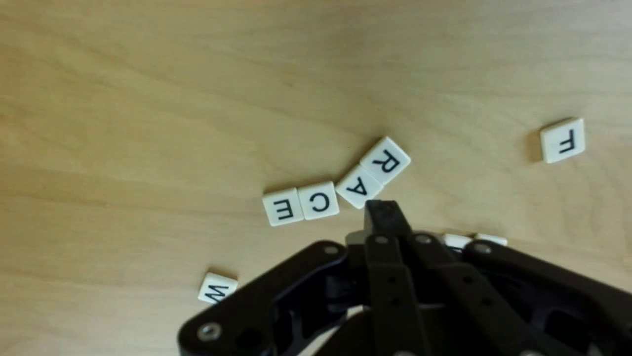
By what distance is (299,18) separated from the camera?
0.151 metres

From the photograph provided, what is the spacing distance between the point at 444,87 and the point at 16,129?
0.644 feet

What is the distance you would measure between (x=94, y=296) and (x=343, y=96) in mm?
183

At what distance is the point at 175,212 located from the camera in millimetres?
189

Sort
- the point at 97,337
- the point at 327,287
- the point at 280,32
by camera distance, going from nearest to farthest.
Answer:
the point at 327,287 < the point at 280,32 < the point at 97,337

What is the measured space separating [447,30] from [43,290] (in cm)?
25.2

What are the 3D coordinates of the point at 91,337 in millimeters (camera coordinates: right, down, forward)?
(-141, 97, 225)

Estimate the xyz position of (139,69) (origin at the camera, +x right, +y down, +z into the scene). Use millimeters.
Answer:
(-77, -48, 156)

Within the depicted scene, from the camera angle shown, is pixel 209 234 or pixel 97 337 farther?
pixel 97 337

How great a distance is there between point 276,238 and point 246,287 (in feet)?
0.321

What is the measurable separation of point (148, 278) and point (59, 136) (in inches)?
3.51

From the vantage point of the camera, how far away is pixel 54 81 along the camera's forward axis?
15.6 centimetres

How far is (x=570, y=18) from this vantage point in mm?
157

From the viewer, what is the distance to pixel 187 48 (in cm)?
15.4

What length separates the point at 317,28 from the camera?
153mm

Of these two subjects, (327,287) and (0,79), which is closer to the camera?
(327,287)

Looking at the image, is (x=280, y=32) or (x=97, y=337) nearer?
(x=280, y=32)

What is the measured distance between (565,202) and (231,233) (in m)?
0.185

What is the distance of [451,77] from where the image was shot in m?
0.166

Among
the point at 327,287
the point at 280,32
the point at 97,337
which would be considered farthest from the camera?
the point at 97,337

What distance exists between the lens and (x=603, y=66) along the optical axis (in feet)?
0.549

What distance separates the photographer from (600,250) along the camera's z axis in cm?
21.8

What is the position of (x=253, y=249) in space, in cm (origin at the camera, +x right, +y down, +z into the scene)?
(-3.6, 3.9, 20.2)
